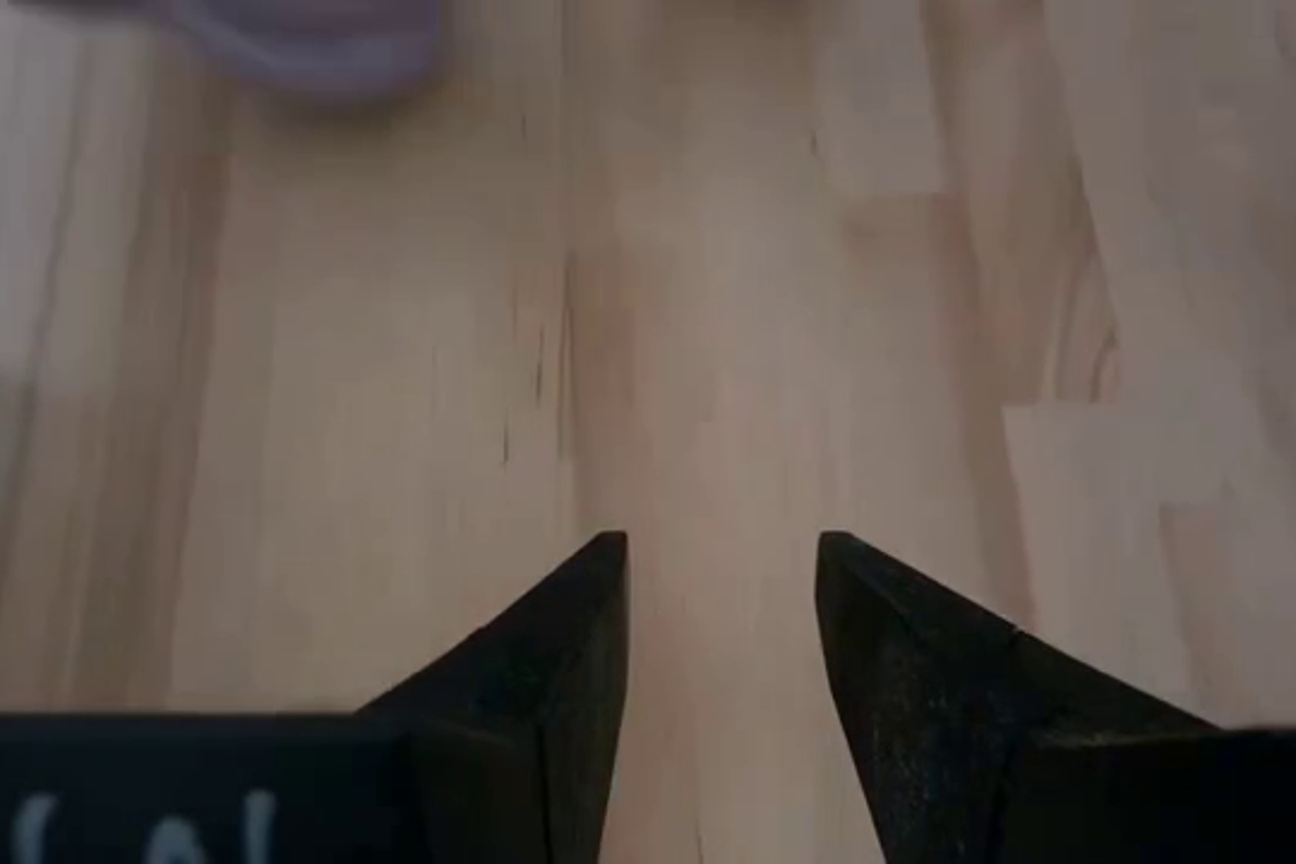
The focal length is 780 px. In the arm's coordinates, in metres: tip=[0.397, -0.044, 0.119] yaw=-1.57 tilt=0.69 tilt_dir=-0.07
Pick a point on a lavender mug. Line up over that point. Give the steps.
Lavender mug: at (327, 49)
Where the gripper would land: (680, 647)
Gap right in the picture ~ -0.101 m
Gap up in the picture ~ 0.156 m
Picture right, in the arm's axes = (cos(yaw), sin(yaw)) = (cos(-1.57), sin(-1.57)) = (0.001, -1.000)
Picture up, in the arm's axes = (-sin(yaw), cos(yaw)) = (1.000, 0.001)
Move = gap right * picture right + gap up * picture up = -0.101 * (0.001, -1.000) + 0.156 * (1.000, 0.001) = (0.156, 0.101) m
Goal = tip + move = (0.397, -0.044) + (0.156, 0.101) = (0.553, 0.057) m
Length of the move = sqrt(0.156**2 + 0.101**2) = 0.186 m
Lined up already (within 0.02 m)? 0.186 >= 0.02, so no
